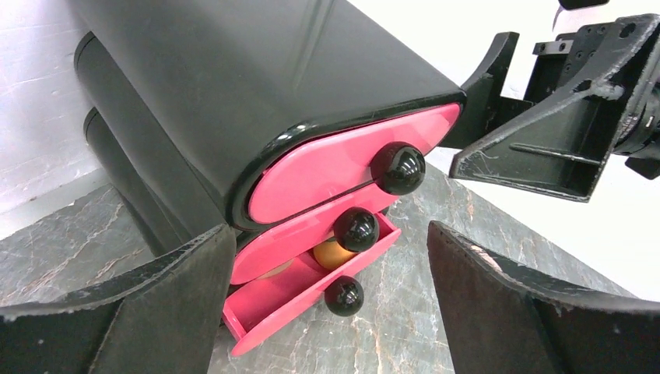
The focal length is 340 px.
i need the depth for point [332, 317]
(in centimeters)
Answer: 28.0 centimeters
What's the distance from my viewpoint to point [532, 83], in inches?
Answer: 10.4 inches
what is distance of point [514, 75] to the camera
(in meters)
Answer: 0.435 meters
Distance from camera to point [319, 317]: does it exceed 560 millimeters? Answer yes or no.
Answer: no
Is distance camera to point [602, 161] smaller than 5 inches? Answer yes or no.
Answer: no
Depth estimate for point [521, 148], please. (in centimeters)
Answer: 19.3 centimeters
